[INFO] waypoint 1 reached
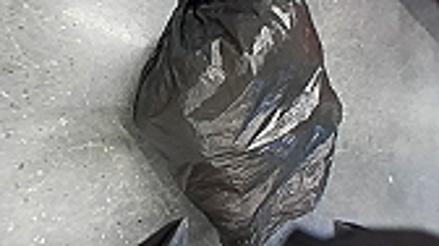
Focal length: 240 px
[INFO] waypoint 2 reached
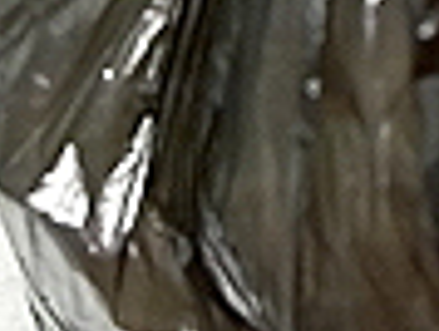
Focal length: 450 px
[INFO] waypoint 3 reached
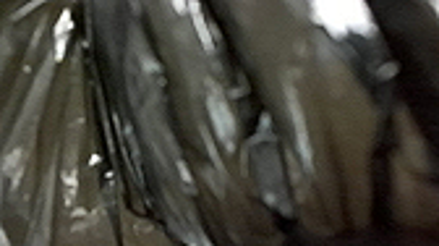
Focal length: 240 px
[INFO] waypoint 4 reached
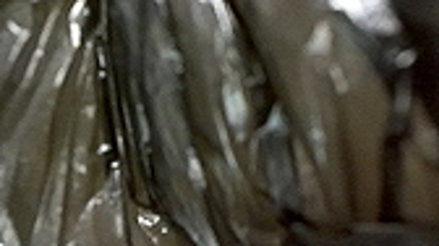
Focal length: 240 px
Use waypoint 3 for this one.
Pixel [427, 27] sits 12 cm from the camera.
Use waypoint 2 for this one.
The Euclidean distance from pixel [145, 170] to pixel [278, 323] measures 6 cm.
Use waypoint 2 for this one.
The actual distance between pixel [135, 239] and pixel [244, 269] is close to 4 cm.
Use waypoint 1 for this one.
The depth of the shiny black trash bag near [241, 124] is 24 cm.
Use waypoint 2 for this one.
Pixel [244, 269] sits 13 cm from the camera.
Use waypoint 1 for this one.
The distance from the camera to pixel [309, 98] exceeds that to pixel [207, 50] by 6 cm.
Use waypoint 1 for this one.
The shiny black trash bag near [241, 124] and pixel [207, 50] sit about 8 cm from each other.
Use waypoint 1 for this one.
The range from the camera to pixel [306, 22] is 27 cm.
